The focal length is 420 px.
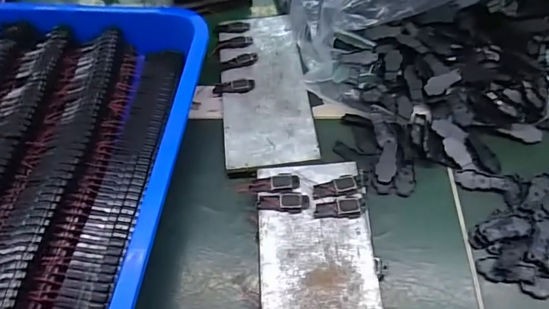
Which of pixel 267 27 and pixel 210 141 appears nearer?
pixel 210 141

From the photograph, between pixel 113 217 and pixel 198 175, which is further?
pixel 198 175

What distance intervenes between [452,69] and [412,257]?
18.6 cm

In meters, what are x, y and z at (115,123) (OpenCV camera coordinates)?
(-0.142, -0.028, 0.374)

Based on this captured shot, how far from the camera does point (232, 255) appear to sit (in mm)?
314

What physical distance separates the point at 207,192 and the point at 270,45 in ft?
0.58

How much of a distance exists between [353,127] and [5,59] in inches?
13.23

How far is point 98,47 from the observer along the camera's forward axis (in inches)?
15.87

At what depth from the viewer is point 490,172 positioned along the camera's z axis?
34.0 centimetres

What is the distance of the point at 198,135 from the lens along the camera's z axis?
374 mm

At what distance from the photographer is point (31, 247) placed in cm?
28.8

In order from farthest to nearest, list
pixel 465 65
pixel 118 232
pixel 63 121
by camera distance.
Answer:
1. pixel 465 65
2. pixel 63 121
3. pixel 118 232

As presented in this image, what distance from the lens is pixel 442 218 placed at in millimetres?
327

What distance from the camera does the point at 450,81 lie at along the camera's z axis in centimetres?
38.1

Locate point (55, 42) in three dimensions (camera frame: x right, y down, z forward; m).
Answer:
(-0.212, -0.108, 0.405)

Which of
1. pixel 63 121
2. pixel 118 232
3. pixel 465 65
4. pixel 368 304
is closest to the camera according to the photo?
pixel 368 304

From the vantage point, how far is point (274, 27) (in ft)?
1.49

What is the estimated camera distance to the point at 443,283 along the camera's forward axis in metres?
0.30

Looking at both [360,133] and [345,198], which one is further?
[360,133]

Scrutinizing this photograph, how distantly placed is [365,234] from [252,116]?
147 millimetres

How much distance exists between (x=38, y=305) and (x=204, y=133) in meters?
0.18

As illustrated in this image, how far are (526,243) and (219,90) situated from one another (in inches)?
11.15

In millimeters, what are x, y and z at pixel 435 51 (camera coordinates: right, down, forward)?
(154, -98, 400)
